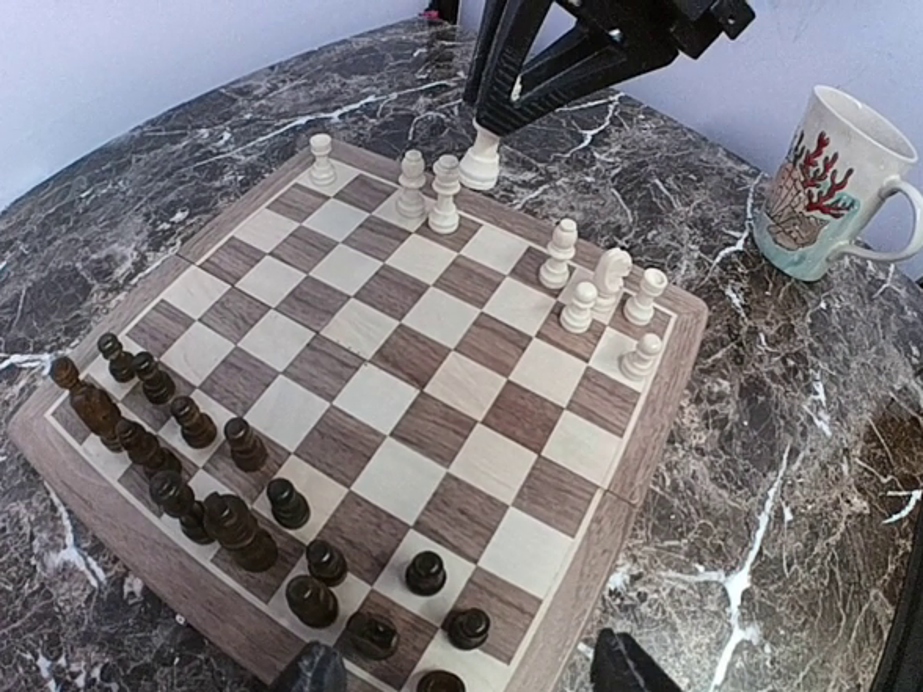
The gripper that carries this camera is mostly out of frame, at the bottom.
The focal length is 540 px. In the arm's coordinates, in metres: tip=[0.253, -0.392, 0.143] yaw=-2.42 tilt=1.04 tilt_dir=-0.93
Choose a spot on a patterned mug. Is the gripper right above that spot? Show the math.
Patterned mug: pixel (850, 160)
Spot straight below the gripper: (434, 687)
Offset right in the picture ~ 0.266 m
Offset up in the picture ~ 0.269 m
Picture right, in the arm's axes = (cos(yaw), sin(yaw)) = (cos(-2.42), sin(-2.42)) = (-0.751, -0.661)
Picture up, in the arm's axes = (-sin(yaw), cos(yaw)) = (0.661, -0.751)
Move = offset right * picture right + offset up * picture up = 0.266 * (-0.751, -0.661) + 0.269 * (0.661, -0.751) = (-0.022, -0.378) m
Goal = tip + move = (0.253, -0.392) + (-0.022, -0.378) = (0.231, -0.770) m
Distance to move = sqrt((-0.022)**2 + (-0.378)**2) = 0.379 m
Lined up (within 0.02 m)? 0.379 >= 0.02, so no
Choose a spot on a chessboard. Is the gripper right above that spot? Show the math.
Chessboard: pixel (402, 367)
Spot straight below the gripper: (434, 687)
Offset right in the picture ~ -0.017 m
Offset up in the picture ~ 0.143 m
Picture right, in the arm's axes = (cos(yaw), sin(yaw)) = (cos(-2.42), sin(-2.42)) = (-0.751, -0.661)
Picture up, in the arm's axes = (-sin(yaw), cos(yaw)) = (0.661, -0.751)
Move = offset right * picture right + offset up * picture up = -0.017 * (-0.751, -0.661) + 0.143 * (0.661, -0.751) = (0.107, -0.096) m
Goal = tip + move = (0.253, -0.392) + (0.107, -0.096) = (0.360, -0.488) m
Distance to move = sqrt(0.107**2 + (-0.096)**2) = 0.144 m
Lined up (within 0.02 m)? 0.144 >= 0.02, so no
